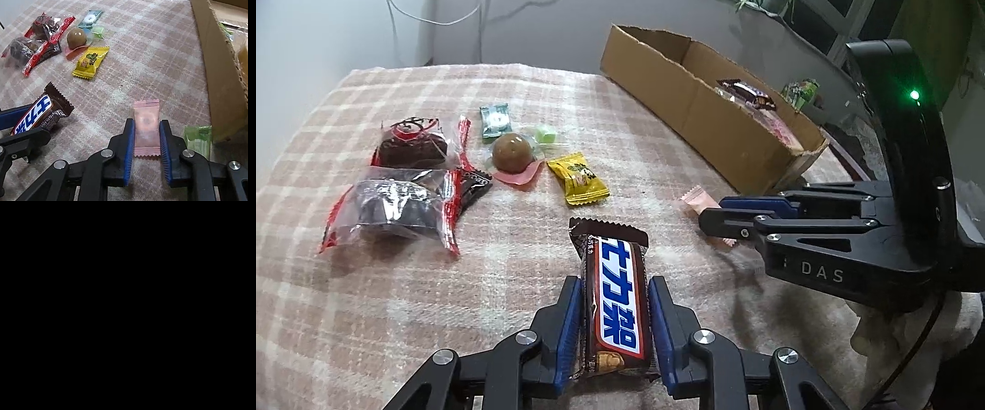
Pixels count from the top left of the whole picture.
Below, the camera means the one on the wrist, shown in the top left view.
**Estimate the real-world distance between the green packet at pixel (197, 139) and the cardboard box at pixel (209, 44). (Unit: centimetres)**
8.8

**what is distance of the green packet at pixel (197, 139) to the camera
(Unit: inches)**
4.6

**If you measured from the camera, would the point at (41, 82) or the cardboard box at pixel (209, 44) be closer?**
cardboard box at pixel (209, 44)

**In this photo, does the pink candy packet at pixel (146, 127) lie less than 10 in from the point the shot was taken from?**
yes

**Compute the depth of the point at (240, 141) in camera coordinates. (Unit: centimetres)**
9.3

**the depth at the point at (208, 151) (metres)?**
0.110

